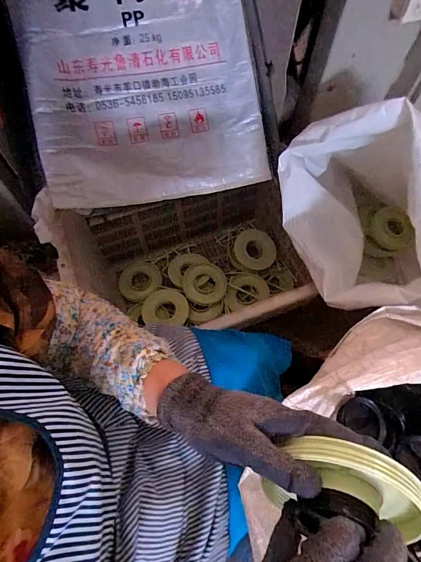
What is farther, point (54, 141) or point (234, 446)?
point (54, 141)

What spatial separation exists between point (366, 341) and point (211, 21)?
0.787 m

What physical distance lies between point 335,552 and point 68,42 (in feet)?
3.283

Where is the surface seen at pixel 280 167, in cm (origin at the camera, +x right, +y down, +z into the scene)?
(14.5, -23.5, 70.6)

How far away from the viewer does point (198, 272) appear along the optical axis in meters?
0.973

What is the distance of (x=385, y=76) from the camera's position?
0.748m

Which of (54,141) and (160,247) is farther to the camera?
(160,247)

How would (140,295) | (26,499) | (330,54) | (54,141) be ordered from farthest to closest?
1. (140,295)
2. (54,141)
3. (330,54)
4. (26,499)

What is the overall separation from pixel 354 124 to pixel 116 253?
0.681m

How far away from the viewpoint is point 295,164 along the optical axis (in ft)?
2.308

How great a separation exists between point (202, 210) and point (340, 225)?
38.6cm

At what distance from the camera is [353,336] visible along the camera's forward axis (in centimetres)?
51.9

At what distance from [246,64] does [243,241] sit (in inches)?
17.83

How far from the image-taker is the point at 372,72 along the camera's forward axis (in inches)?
28.90

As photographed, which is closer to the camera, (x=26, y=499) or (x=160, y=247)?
(x=26, y=499)

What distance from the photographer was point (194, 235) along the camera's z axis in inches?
40.97

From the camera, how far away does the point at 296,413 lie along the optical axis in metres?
0.277

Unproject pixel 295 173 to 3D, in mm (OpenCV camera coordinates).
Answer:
(178, -225, 715)

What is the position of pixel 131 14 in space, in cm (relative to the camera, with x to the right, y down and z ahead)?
(-18.2, -61.4, 77.9)

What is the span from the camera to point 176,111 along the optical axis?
2.737 feet

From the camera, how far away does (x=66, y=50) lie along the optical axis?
777mm

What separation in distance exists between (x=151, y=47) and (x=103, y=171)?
0.308 metres

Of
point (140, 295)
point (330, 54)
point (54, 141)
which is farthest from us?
point (140, 295)
